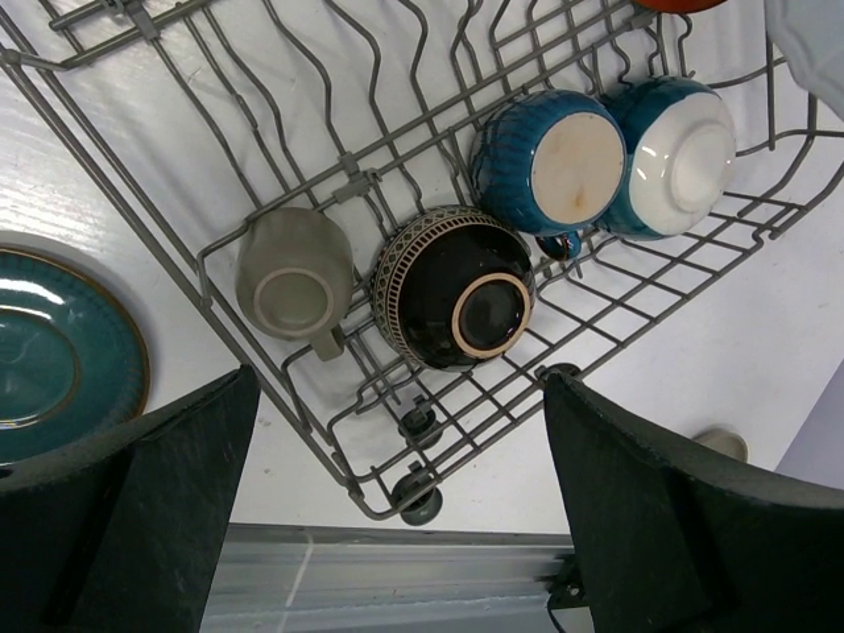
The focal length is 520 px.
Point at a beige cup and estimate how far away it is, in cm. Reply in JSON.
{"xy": [294, 276], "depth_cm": 25.7}
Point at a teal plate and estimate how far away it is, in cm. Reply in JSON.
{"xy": [74, 363], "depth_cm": 27.9}
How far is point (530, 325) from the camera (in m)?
0.416
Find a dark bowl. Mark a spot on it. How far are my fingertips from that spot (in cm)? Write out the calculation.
Where the fingertips would meet: at (399, 381), depth ≈ 14.9 cm
Dark bowl: at (452, 280), depth ≈ 29.6 cm
Ahead = object depth - fingertip depth = 29.6 - 14.9 = 14.7 cm
Right of the fingertips ≈ 2.5 cm
Down from the fingertips ≈ -4.0 cm
Total distance = √(ahead² + right² + down²) = √(14.7² + 2.5² + (-4.0)²) = 15.4 cm
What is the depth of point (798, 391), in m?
0.648
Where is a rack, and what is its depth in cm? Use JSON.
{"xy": [376, 157], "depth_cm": 31.3}
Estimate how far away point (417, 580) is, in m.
0.471
